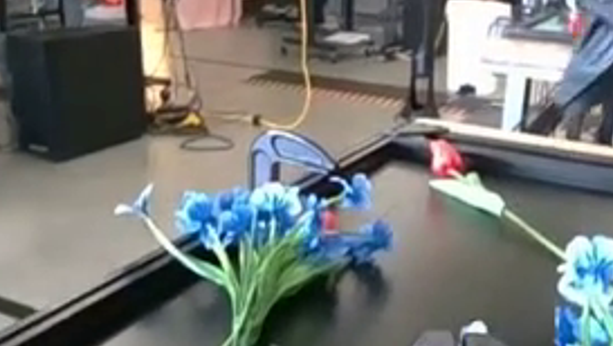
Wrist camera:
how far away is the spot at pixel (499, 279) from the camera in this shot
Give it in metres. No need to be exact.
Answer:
0.51 metres
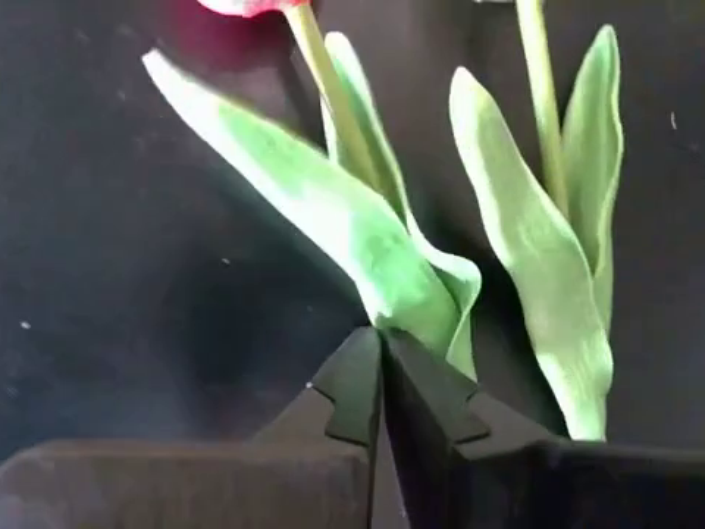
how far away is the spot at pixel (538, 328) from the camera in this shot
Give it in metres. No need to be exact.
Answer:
0.11 metres
